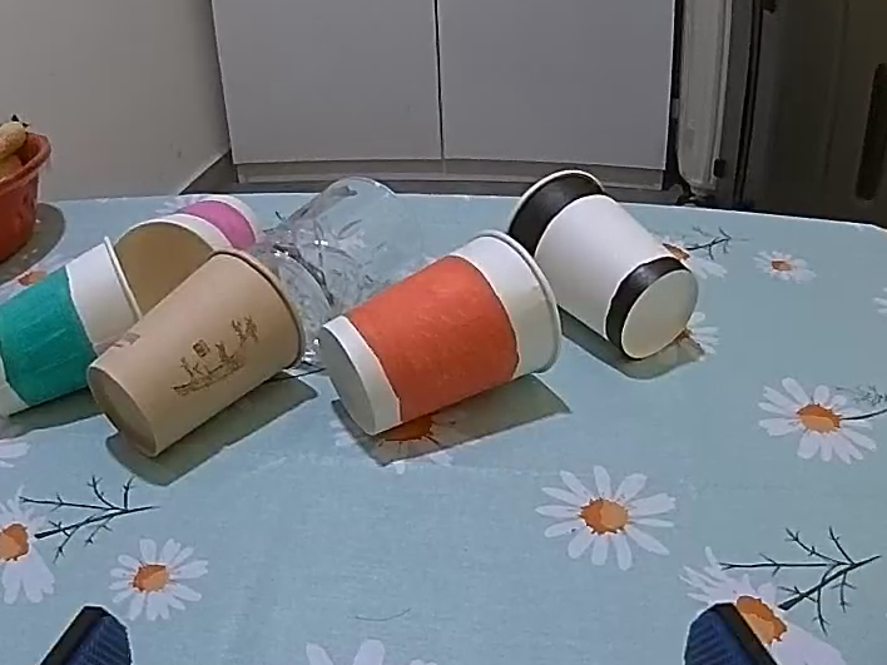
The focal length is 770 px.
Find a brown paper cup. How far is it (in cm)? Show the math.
Position in the image: (219, 336)
Opposite edges: (160, 303), (229, 406)
Size in the image = √((229 − 160)² + (406 − 303)²) = 124 px
Real size ≈ 5.7 cm
Depth = focal length × real size / size in the image = 770 × 5.7 / 124 = 35.4 cm
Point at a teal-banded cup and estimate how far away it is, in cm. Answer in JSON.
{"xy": [31, 347], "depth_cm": 34.9}
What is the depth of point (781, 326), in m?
0.401
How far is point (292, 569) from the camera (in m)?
0.289
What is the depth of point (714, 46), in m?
1.224
